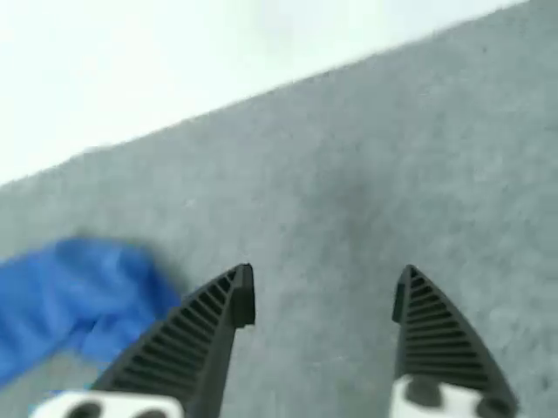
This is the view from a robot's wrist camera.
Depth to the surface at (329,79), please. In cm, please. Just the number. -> 41.7
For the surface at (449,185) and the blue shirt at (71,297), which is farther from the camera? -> surface at (449,185)
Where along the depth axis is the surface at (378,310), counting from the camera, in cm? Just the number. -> 32.1
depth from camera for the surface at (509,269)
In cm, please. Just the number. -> 32.2
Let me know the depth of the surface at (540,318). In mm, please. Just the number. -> 305
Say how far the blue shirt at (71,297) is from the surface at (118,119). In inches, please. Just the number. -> 7.1
